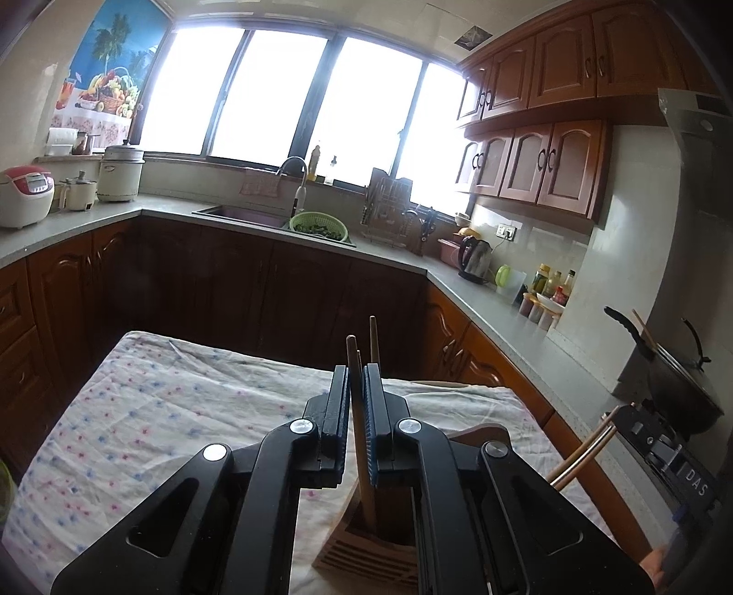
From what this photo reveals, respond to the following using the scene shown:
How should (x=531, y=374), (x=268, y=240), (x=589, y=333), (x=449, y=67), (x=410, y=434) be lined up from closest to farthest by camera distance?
(x=410, y=434) → (x=531, y=374) → (x=589, y=333) → (x=268, y=240) → (x=449, y=67)

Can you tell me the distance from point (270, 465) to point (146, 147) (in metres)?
2.403

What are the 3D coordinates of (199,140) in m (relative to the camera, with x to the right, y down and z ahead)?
(-1.076, -1.131, 1.549)

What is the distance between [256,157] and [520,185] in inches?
63.87

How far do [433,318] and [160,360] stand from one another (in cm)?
102.1

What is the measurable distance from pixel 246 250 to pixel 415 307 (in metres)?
0.825

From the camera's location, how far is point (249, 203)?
5.209 feet

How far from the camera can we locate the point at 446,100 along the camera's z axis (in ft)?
5.365

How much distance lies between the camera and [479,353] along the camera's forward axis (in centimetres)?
81.4

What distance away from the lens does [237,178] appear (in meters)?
1.532

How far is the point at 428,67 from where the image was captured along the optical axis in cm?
151.5

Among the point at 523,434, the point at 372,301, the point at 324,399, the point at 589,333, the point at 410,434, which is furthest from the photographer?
the point at 372,301

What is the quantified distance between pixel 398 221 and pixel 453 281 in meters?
0.543

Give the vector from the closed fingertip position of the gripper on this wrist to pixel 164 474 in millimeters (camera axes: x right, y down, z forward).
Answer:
(-194, 146, 72)

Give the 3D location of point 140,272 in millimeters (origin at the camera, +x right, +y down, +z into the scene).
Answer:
(-1065, -141, 1125)

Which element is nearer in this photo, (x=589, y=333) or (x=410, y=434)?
(x=410, y=434)

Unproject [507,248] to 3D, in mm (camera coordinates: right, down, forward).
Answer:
(928, -313, 1494)

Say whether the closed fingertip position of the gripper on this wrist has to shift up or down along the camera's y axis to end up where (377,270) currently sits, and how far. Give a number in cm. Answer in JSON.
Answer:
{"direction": "up", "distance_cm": 17.1}

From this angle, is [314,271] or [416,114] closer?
[314,271]

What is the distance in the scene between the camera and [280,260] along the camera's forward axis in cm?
121.0

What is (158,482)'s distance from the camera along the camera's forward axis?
19.0 centimetres

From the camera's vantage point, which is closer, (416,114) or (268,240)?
(268,240)

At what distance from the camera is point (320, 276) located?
1259 millimetres

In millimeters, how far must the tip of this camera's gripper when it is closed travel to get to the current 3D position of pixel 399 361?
1307

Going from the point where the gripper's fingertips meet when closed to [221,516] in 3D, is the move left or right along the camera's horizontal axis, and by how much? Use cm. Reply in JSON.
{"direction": "left", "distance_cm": 3.2}

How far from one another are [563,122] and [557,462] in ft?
4.034

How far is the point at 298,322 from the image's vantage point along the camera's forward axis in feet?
4.407
